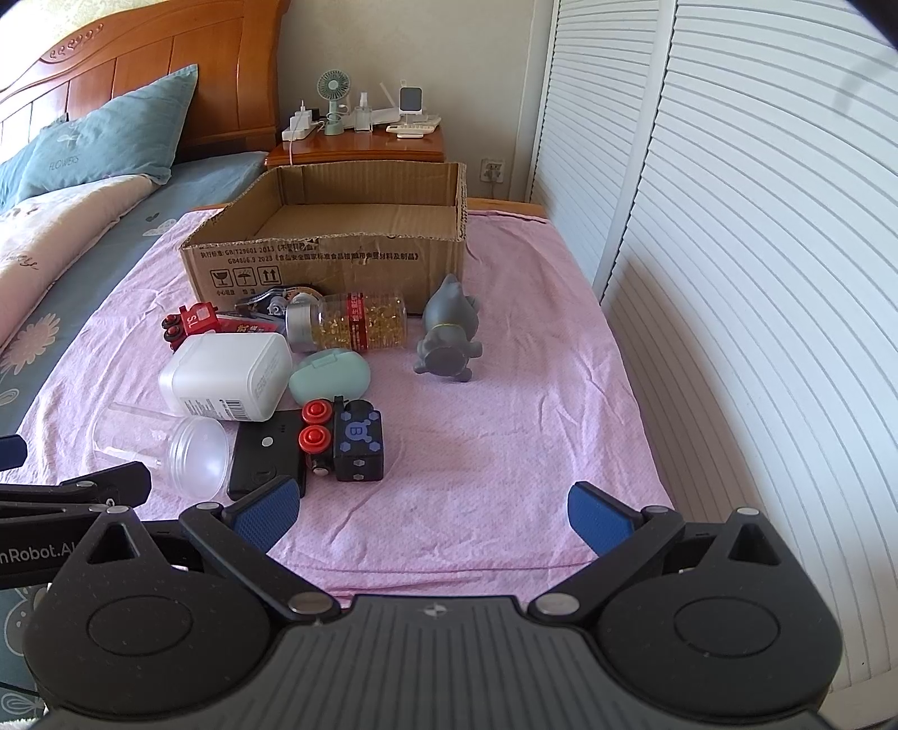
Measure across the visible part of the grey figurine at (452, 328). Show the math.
Real size: about 6.9 cm
Endpoints: (444, 376), (461, 284)
Size in the image = sqrt((461 - 444)^2 + (376 - 284)^2) = 94 px
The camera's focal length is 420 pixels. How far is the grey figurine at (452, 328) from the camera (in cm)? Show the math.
Depth = focal length * real size / size in the image = 420 * 6.9 / 94 = 30.8 cm
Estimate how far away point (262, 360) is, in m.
0.25
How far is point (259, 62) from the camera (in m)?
0.85
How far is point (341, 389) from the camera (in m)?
0.28
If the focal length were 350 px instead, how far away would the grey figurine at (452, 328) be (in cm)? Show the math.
Depth = focal length * real size / size in the image = 350 * 6.9 / 94 = 25.7 cm
